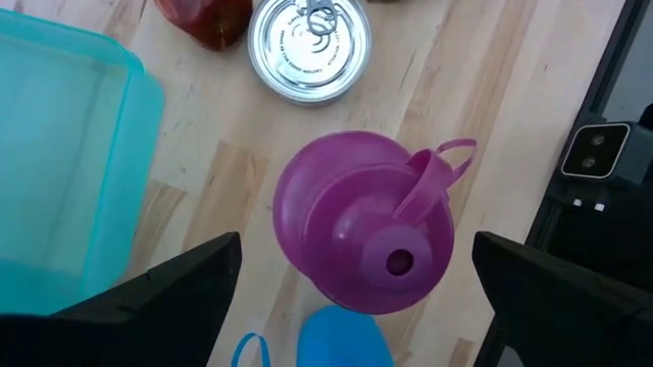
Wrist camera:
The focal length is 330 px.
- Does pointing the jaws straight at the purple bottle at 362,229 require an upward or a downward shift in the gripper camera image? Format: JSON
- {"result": "up"}
